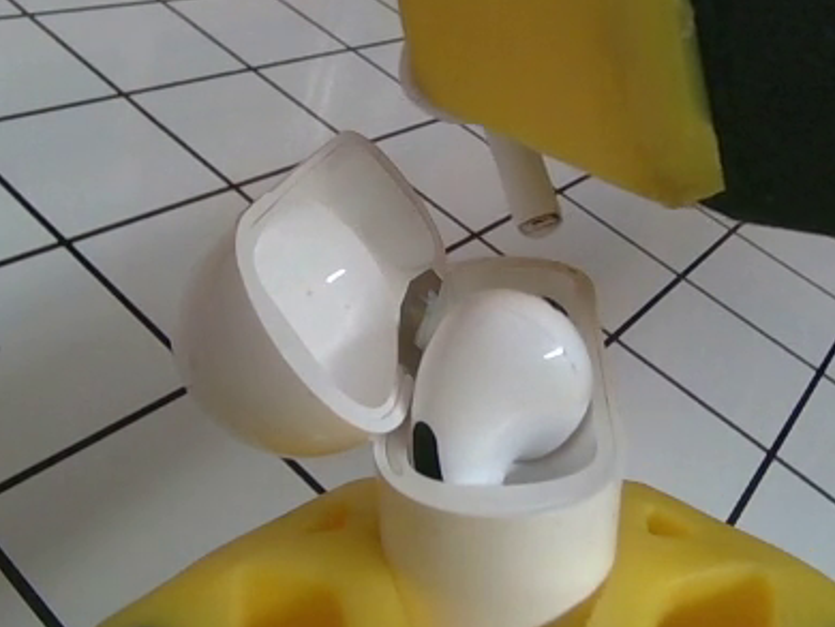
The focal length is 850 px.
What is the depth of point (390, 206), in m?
0.097
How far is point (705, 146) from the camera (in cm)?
6.9
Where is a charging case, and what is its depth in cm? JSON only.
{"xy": [287, 339], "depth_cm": 6.2}
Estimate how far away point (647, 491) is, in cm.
8.3
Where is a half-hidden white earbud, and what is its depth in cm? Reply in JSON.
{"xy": [502, 381], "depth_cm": 6.8}
